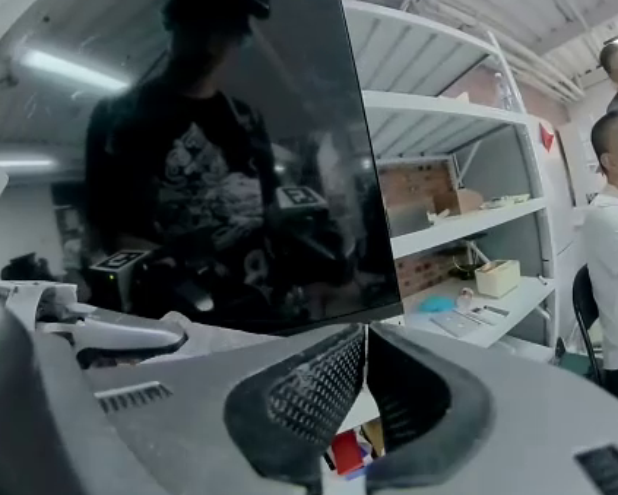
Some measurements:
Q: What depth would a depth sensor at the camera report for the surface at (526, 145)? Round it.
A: About 29 in
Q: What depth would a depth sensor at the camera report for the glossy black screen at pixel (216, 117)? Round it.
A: About 7 in
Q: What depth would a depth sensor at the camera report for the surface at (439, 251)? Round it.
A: About 54 in
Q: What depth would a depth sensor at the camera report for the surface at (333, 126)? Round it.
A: About 7 in
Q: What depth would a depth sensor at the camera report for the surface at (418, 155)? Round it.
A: About 51 in
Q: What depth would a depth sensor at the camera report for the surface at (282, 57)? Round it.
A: About 6 in
